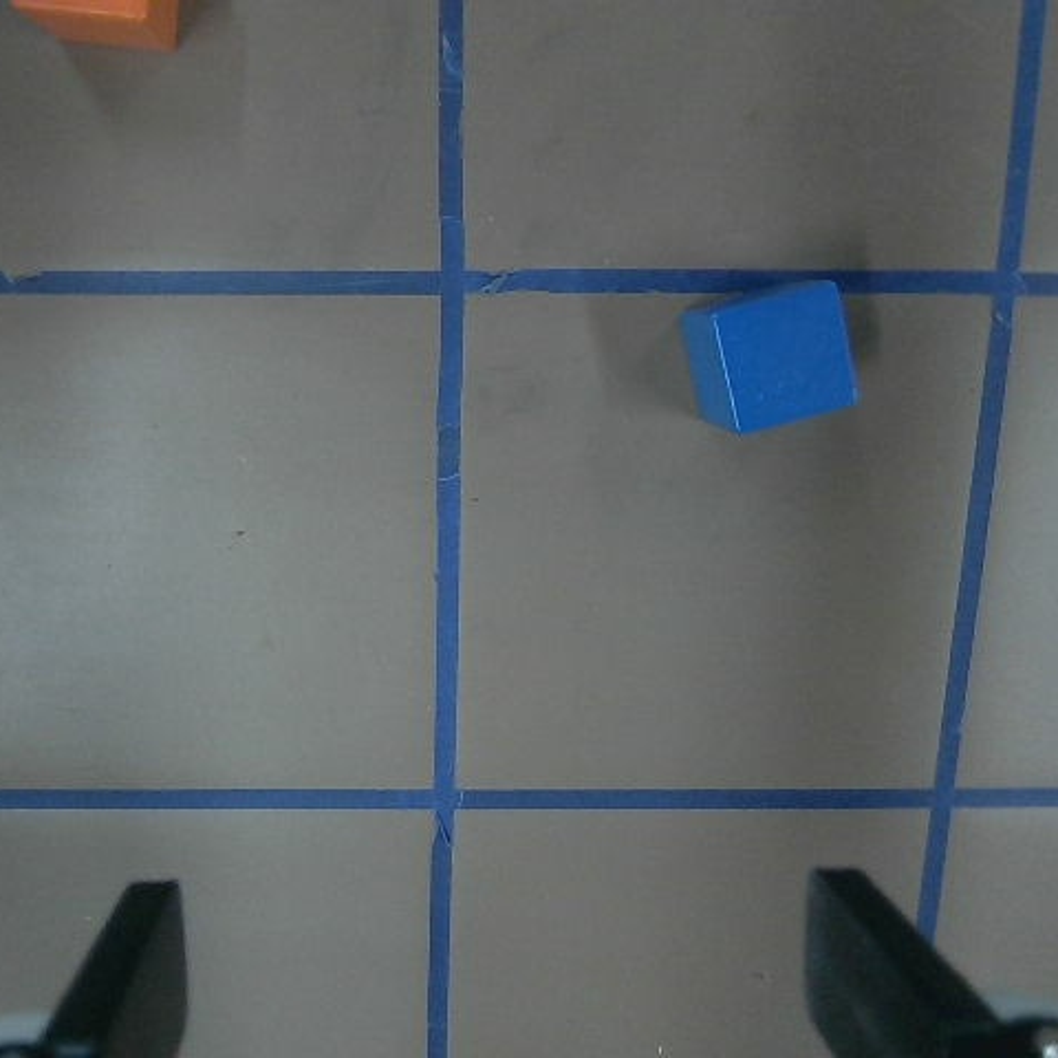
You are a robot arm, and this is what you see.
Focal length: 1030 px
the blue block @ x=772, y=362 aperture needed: 6.1 centimetres
